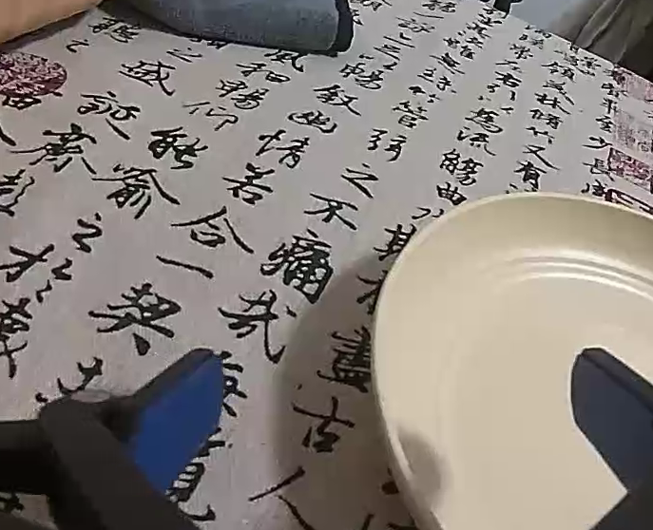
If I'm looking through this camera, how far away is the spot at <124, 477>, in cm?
8.1 cm.
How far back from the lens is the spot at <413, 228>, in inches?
10.7 in.
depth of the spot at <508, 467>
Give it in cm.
18.7 cm.
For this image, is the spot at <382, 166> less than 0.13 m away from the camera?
No.
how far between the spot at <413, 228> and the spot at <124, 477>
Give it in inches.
8.0 in.
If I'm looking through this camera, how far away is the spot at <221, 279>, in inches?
8.8 in.
